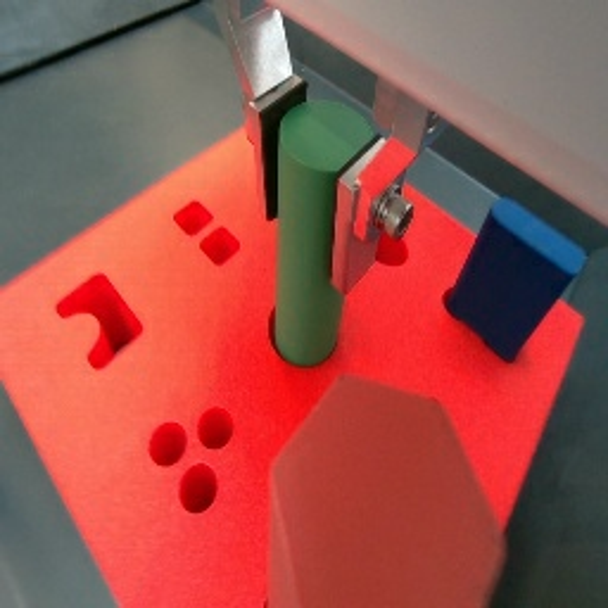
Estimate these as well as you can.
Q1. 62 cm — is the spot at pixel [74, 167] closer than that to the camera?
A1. Yes.

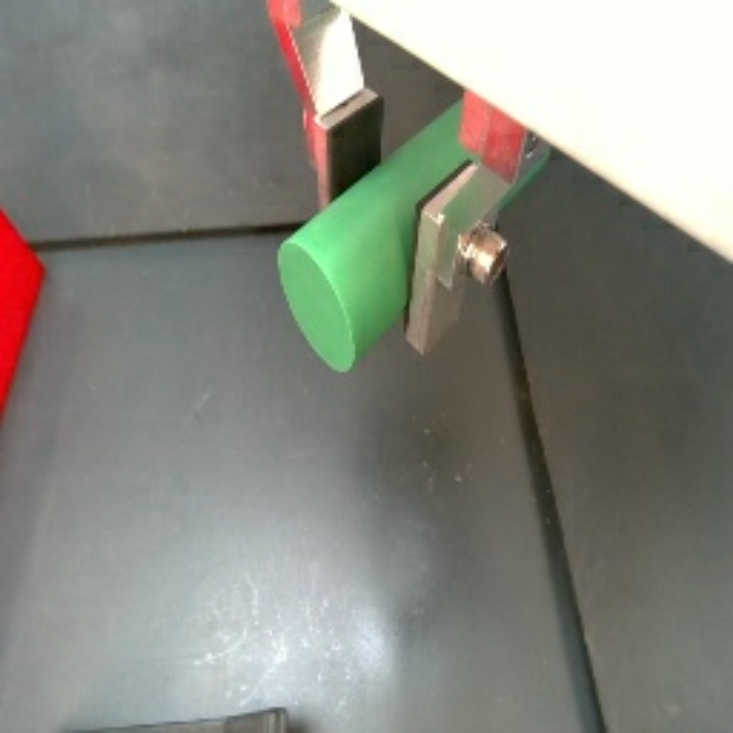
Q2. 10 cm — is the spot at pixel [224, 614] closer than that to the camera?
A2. No.

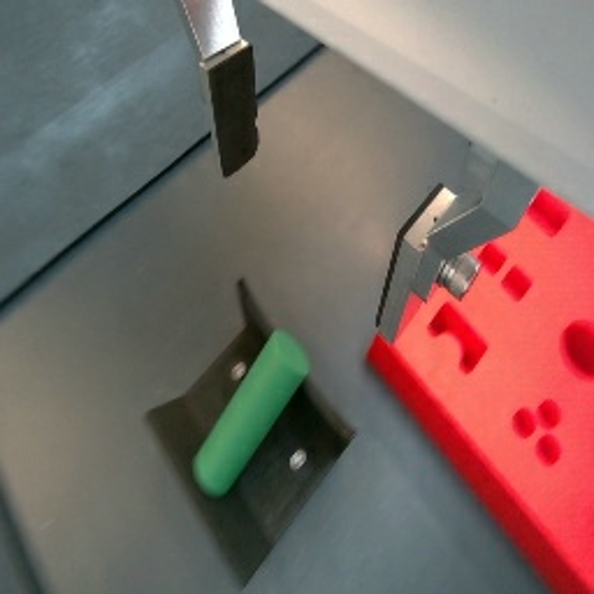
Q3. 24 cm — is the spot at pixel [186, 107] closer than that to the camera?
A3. No.

